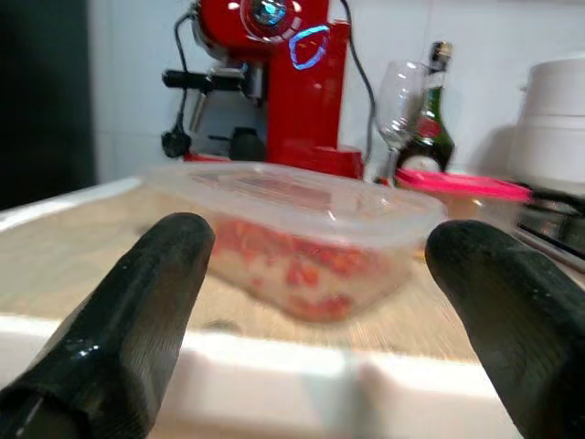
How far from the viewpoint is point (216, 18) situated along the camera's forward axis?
18.33 inches

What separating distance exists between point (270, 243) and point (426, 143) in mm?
458

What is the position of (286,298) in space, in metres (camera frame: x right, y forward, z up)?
(-0.003, 0.180, -0.040)

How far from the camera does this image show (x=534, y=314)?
6.4cm

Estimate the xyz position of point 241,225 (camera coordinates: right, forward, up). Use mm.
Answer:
(-26, 193, -5)

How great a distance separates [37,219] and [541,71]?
60.9 centimetres

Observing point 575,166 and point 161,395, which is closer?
point 161,395

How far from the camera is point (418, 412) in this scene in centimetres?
14.7

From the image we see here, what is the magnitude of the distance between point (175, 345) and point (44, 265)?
16.4cm

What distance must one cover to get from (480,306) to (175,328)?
6.8 cm

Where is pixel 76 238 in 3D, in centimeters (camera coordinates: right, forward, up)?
(-14.6, 24.8, -1.5)

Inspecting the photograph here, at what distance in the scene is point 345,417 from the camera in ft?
0.488

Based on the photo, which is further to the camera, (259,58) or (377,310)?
(259,58)

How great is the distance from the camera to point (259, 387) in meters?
0.148

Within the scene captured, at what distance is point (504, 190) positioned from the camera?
0.271 meters

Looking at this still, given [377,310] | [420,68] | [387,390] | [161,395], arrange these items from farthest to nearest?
[420,68]
[377,310]
[387,390]
[161,395]

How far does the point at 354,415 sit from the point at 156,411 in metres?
0.101

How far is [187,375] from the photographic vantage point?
0.148 metres

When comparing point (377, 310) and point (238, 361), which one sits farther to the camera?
point (377, 310)

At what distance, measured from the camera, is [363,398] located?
147mm

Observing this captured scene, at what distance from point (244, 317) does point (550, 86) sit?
527mm

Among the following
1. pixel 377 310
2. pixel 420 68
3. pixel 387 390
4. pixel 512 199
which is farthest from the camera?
pixel 420 68

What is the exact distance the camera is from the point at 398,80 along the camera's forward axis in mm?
550
